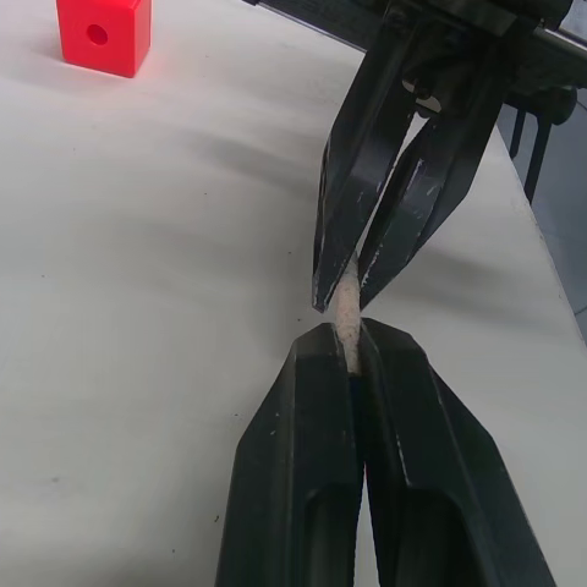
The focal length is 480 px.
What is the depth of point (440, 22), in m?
0.108
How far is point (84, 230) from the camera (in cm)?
13.1
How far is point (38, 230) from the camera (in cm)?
12.8
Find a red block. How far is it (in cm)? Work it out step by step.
Position in the image: (104, 33)
Opposite edges: (61, 38), (149, 38)
Size in pixels = 149 - 61 = 88 px
Physical size ≈ 3.3 cm
Depth = focal length × physical size / size in pixels = 480 × 3.3 / 88 = 18.0 cm
